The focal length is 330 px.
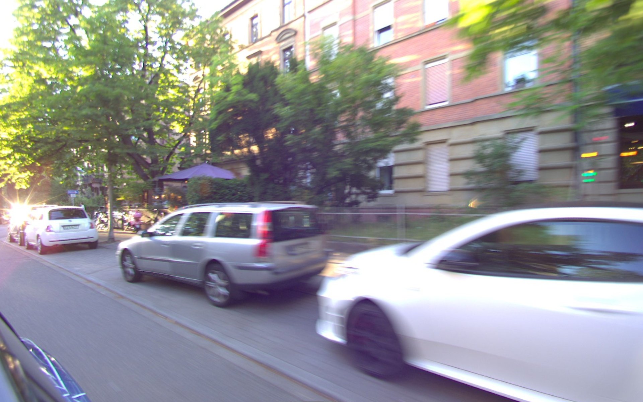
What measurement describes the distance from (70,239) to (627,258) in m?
13.4

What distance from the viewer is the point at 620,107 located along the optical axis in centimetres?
860

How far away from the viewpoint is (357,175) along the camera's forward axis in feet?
40.0

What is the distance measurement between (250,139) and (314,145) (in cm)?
205

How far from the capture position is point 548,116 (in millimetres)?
11814

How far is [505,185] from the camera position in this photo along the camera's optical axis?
12678 millimetres

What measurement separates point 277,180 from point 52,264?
277 inches

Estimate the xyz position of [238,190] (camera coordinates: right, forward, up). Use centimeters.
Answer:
(-365, 1555, 43)

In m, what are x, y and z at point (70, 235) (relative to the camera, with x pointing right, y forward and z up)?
(-8.08, 10.95, -1.14)

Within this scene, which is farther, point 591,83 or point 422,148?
point 422,148

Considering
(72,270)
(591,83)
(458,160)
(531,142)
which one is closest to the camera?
(591,83)

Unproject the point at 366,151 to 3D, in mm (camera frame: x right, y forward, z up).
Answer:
(1683, 11279, 1586)

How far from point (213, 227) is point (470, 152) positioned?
11.9 m

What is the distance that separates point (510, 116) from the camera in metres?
12.6

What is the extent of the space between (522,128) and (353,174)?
6470 mm

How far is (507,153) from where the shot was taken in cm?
1108

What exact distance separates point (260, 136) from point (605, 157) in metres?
10.7

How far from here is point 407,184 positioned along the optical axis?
1549cm

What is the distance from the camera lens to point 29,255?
10.9 metres

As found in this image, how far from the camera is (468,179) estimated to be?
13737 mm

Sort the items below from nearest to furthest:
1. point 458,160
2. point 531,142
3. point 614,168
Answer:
1. point 614,168
2. point 531,142
3. point 458,160

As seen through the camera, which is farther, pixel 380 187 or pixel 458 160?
pixel 458 160

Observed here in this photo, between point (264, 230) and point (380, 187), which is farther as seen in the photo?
point (380, 187)
